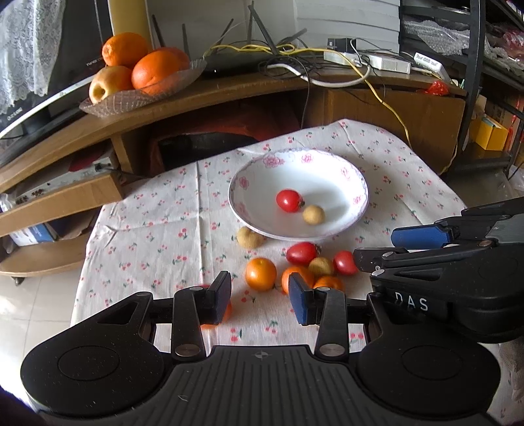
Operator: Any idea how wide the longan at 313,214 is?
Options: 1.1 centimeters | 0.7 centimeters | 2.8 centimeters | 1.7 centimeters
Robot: 2.8 centimeters
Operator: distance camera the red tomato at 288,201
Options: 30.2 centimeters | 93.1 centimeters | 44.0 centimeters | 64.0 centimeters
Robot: 30.2 centimeters
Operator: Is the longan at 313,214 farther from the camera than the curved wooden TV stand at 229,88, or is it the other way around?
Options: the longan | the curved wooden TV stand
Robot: the curved wooden TV stand
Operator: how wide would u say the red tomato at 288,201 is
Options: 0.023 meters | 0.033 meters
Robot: 0.033 meters
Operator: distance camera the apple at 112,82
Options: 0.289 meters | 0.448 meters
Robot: 0.289 meters
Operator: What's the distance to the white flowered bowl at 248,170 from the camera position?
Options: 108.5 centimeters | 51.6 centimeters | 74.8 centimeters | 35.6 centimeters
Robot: 35.6 centimeters
